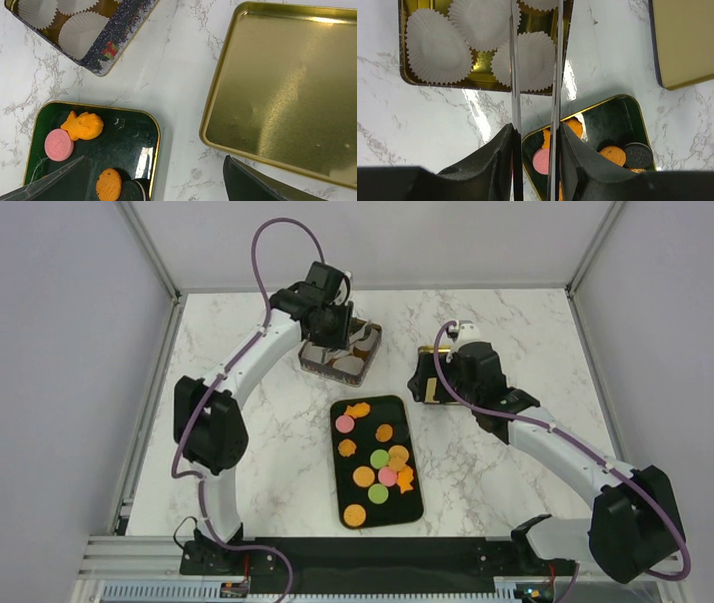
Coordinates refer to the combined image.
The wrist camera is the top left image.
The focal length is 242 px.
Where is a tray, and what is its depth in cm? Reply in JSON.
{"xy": [129, 136], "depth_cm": 30.8}
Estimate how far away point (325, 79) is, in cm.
25.1
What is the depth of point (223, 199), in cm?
27.1
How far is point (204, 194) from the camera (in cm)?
27.8
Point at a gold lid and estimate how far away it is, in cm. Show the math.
Pixel: (289, 86)
Endpoints: (277, 167), (290, 4)
Size in the image = √((290 - 277)² + (167 - 4)²) = 164 px
Physical size ≈ 17.9 cm
Depth = focal length · physical size / size in the image = 242 · 17.9 / 164 = 26.4 cm
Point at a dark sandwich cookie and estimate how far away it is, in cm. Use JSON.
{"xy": [132, 199], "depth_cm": 27.3}
